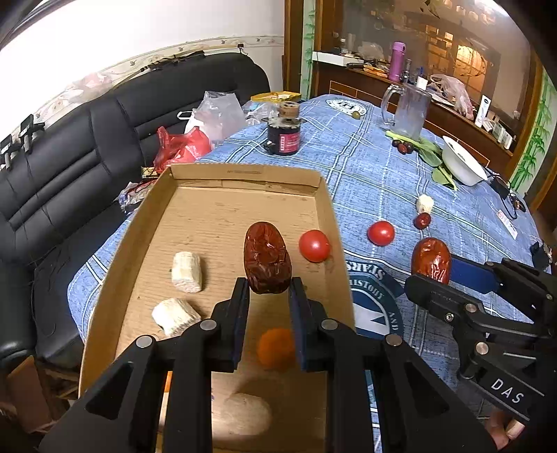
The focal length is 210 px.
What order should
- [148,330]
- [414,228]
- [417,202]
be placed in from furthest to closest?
[417,202] → [414,228] → [148,330]

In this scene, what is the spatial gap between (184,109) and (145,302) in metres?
1.011

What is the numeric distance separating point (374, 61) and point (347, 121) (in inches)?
37.31

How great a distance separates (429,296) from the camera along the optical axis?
0.091 meters

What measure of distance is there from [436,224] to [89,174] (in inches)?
45.36

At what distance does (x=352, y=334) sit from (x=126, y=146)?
3.427ft

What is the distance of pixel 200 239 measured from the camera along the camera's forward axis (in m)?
0.224

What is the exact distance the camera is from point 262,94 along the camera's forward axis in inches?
42.87

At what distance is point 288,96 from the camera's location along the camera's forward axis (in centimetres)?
106.2

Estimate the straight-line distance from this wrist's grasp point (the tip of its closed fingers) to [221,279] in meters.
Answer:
0.080

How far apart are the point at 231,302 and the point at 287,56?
1.575 m

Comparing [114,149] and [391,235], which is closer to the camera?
[391,235]

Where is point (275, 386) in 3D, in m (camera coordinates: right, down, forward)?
(0.006, 0.124, 0.135)

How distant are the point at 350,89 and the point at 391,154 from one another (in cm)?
85.0

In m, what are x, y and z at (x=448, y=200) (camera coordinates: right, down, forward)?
(0.336, -0.052, 0.292)

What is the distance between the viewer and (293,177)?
0.871ft

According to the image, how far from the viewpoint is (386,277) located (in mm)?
207

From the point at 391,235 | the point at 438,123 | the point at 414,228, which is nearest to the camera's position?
the point at 391,235

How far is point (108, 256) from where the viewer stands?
19.9 centimetres

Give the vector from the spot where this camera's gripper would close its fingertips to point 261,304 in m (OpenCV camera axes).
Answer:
(-0.005, 0.032, 0.052)

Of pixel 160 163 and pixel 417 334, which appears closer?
pixel 417 334

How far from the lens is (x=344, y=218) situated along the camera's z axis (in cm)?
26.1

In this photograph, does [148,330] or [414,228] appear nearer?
[148,330]

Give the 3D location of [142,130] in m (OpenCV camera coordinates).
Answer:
(-0.579, -0.450, 0.789)

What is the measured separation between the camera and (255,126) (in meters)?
0.392

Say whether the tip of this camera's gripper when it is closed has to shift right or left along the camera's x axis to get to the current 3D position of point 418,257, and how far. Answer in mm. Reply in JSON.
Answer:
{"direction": "right", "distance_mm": 98}

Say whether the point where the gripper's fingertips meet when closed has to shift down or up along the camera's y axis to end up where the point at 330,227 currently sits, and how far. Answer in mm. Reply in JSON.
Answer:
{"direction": "up", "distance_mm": 36}
